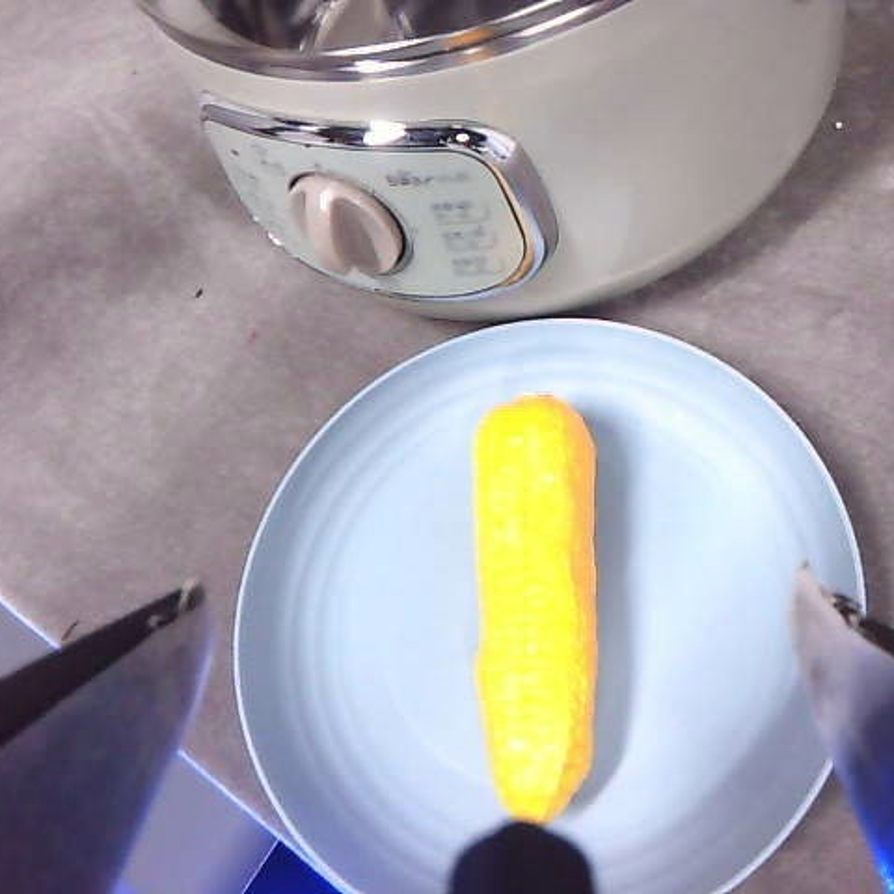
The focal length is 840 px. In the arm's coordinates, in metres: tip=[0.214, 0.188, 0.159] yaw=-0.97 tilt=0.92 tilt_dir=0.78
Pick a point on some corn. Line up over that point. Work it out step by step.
Corn: at (533, 447)
Spot straight below the gripper: (607, 766)
Offset right in the picture ≈ -0.013 m
Offset up in the picture ≈ 0.087 m
Picture right, in the arm's axes = (cos(yaw), sin(yaw)) = (cos(-0.97), sin(-0.97)) = (0.565, -0.825)
Picture up, in the arm's axes = (-sin(yaw), cos(yaw)) = (0.825, 0.565)
Move = offset right × picture right + offset up × picture up = -0.013 × (0.565, -0.825) + 0.087 × (0.825, 0.565) = (0.064, 0.060) m
Goal = tip + move = (0.214, 0.188) + (0.064, 0.060) = (0.278, 0.248) m
Length of the move = √(0.064² + 0.060²) = 0.088 m
Lined up to begin with (within 0.02 m)? 0.088 ≥ 0.02, so no
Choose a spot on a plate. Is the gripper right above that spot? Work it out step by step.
Plate: at (719, 498)
Spot straight below the gripper: (607, 766)
Offset right in the picture ≈ 0.043 m
Offset up in the picture ≈ 0.083 m
Picture right, in the arm's axes = (cos(yaw), sin(yaw)) = (cos(-0.97), sin(-0.97)) = (0.565, -0.825)
Picture up, in the arm's axes = (-sin(yaw), cos(yaw)) = (0.825, 0.565)
Move = offset right × picture right + offset up × picture up = 0.043 × (0.565, -0.825) + 0.083 × (0.825, 0.565) = (0.093, 0.011) m
Goal = tip + move = (0.214, 0.188) + (0.093, 0.011) = (0.307, 0.199) m
Length of the move = √(0.093² + 0.011²) = 0.094 m
Lined up (within 0.02 m)? 0.094 ≥ 0.02, so no
